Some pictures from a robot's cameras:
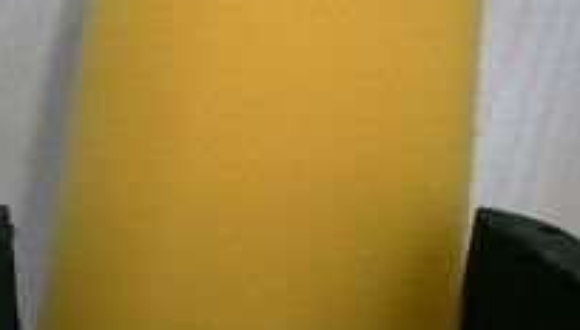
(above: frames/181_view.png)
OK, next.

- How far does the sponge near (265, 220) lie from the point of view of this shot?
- 10.4 cm
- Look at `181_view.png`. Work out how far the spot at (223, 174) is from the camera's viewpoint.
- 10.5 cm
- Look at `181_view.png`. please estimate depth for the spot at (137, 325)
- 9.7 cm
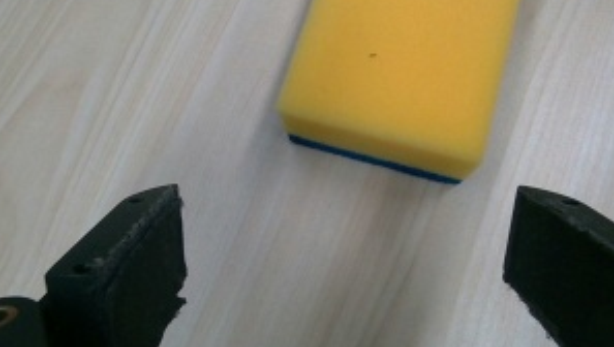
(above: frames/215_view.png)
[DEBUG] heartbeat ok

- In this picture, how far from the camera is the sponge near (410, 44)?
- 15.2 cm
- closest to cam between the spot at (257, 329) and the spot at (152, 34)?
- the spot at (257, 329)
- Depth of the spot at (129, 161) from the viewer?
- 18.7 cm
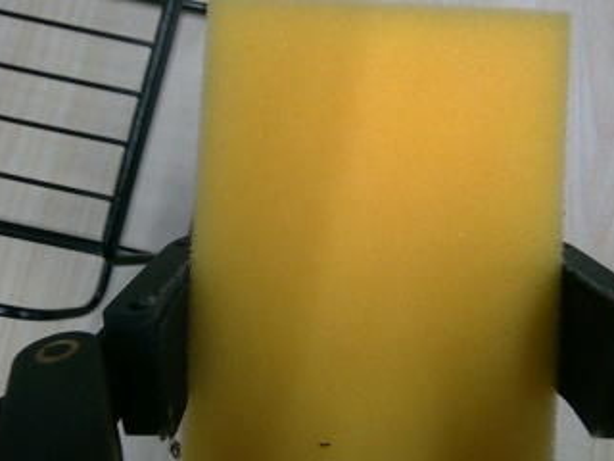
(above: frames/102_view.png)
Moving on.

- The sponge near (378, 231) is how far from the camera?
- 6.9 cm
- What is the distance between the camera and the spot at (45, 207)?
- 17.0 cm
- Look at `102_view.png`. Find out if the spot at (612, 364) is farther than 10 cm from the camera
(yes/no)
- no
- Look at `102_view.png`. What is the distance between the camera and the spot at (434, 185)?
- 6.8 cm
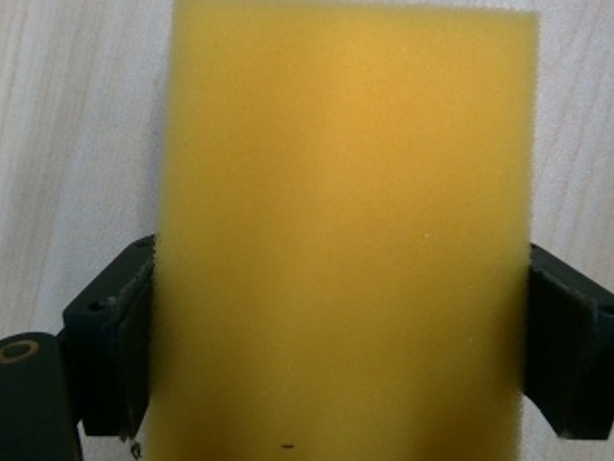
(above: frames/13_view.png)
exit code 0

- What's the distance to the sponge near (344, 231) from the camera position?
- 7.0 cm
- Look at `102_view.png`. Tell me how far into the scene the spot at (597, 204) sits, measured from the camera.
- 16.4 cm
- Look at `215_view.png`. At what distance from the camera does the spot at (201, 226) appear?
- 17.7 cm
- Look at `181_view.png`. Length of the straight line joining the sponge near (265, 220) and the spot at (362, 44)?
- 3.6 cm
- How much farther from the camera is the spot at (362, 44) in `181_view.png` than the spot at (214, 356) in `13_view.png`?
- 4.3 cm
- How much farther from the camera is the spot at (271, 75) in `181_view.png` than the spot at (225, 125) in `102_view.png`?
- 4.1 cm
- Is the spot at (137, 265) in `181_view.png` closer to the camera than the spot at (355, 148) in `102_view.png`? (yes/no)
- no
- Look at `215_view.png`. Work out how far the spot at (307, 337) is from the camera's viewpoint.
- 16.3 cm
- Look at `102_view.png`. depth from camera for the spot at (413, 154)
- 6.7 cm
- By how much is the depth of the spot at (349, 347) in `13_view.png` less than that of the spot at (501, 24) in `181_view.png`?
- 8.6 cm
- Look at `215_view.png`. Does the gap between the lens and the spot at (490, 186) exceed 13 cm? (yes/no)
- yes
